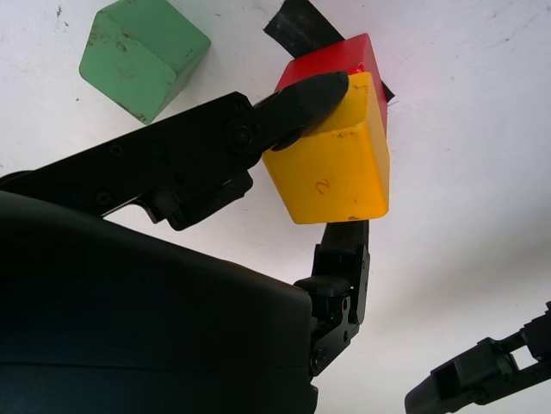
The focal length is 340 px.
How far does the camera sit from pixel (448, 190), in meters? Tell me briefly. 0.251 meters or so.
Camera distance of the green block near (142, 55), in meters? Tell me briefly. Approximately 0.177 meters.
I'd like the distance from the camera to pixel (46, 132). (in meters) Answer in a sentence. I'd say 0.311 meters.
